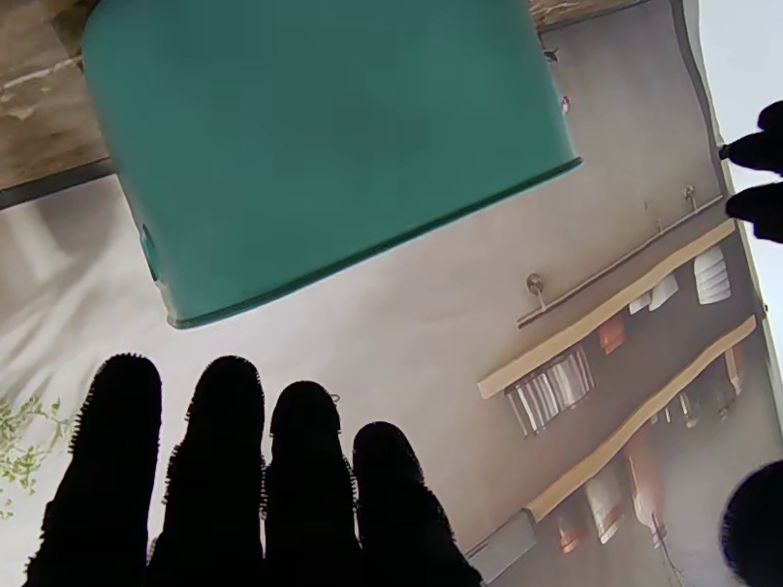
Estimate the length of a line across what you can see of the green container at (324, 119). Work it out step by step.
Physical size ≈ 22.1 cm
Edges: (118, 173), (533, 28)
Apparent size = sqrt((533 - 118)^2 + (173 - 28)^2) = 440 px
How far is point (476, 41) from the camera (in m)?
0.258
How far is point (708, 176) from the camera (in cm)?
99.4
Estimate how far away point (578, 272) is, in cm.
82.7
